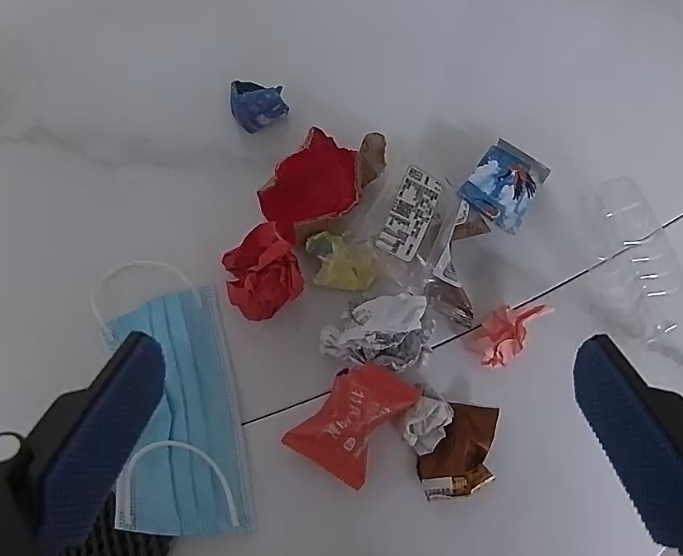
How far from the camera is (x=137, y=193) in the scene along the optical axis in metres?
0.369

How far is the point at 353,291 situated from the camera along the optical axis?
348 mm

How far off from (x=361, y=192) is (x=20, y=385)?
285 millimetres

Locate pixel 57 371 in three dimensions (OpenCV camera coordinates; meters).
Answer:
(-0.203, 0.073, 0.319)

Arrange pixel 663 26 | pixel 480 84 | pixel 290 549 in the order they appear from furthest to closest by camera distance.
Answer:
pixel 663 26 → pixel 480 84 → pixel 290 549

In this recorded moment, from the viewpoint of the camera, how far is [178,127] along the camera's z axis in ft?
1.287

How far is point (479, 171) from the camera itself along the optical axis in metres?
0.352

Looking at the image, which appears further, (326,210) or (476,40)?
(476,40)

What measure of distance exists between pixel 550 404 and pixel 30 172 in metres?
0.450

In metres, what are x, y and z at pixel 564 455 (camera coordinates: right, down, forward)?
(0.152, 0.129, 0.316)

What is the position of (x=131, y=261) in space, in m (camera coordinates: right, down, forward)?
(-0.154, -0.008, 0.349)

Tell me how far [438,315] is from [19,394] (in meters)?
0.311

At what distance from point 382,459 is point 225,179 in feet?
0.762

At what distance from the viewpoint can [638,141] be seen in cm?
41.3

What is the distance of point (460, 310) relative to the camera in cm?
32.6

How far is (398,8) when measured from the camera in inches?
17.91

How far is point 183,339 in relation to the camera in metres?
0.321

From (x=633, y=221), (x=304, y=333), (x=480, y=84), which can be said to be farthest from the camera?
(x=480, y=84)

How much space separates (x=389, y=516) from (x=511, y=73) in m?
0.391

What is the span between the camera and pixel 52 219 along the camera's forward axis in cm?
35.8

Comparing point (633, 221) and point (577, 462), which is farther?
point (633, 221)

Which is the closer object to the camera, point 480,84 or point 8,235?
point 8,235

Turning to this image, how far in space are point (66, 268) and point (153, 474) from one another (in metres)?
0.167
